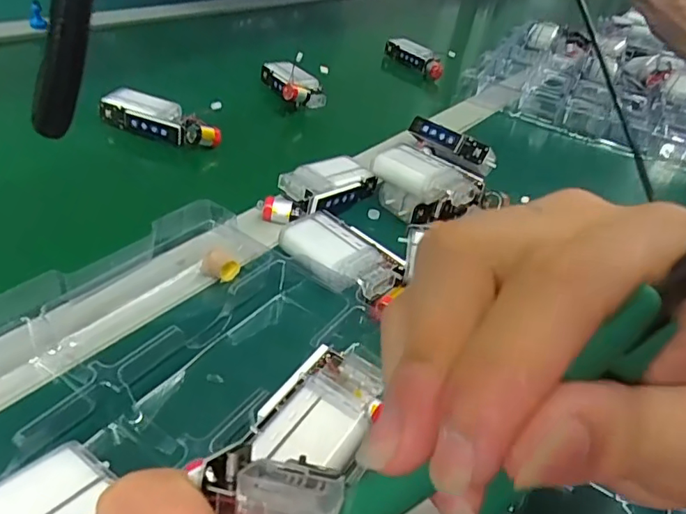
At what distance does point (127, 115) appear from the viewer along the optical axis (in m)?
0.459

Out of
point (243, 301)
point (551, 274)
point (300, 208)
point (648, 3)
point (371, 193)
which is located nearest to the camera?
point (551, 274)

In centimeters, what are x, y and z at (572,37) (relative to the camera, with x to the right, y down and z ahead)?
(32.3, -30.9, 73.9)

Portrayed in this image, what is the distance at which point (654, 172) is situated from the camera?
1.834ft

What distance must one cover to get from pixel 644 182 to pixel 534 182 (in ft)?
0.376

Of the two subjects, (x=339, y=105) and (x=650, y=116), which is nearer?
(x=650, y=116)

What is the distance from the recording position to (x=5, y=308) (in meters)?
0.256

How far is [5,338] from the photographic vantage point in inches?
10.26

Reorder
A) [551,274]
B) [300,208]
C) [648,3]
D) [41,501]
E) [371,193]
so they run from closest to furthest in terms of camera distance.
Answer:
[551,274] → [41,501] → [300,208] → [371,193] → [648,3]

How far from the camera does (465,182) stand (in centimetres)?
37.6

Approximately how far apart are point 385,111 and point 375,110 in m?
0.015

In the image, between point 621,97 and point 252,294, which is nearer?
point 252,294

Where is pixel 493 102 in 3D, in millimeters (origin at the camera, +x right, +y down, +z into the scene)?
(176, -181, 611)

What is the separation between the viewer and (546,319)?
0.316 feet

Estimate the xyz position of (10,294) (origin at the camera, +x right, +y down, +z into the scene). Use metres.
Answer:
(-0.163, 0.018, 0.257)

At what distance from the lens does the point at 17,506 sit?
0.596 ft

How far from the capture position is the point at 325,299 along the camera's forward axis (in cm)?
30.5

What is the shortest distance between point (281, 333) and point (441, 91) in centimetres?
50.1

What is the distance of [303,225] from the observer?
35.2 cm

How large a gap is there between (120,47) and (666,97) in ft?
2.422

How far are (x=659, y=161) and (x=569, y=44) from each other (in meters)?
0.283

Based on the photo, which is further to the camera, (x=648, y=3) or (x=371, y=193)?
(x=648, y=3)

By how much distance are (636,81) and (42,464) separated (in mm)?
772
